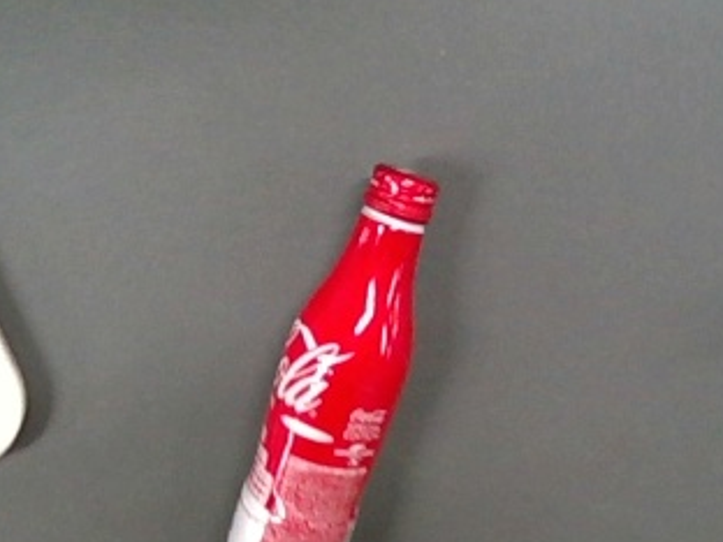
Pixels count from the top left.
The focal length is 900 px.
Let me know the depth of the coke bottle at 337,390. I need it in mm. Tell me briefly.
About 352 mm from the camera.

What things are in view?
A red Coca-Cola bottle and part of a smooth, rounded white object are on a grey surface.

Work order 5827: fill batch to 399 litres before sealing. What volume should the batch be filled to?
The batch should be filled to 399 litres.

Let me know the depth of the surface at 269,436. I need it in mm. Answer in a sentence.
Its depth is about 366 mm.

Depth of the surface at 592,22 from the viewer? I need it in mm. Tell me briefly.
Approximately 375 mm.

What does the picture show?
A red Coca-Cola bottle with a red cap lies on a plain grey surface, with part of a rounded white object at the left edge.

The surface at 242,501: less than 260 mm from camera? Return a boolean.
false

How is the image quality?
The image is somewhat soft and grainy, with bright highlights on the shiny red surface.

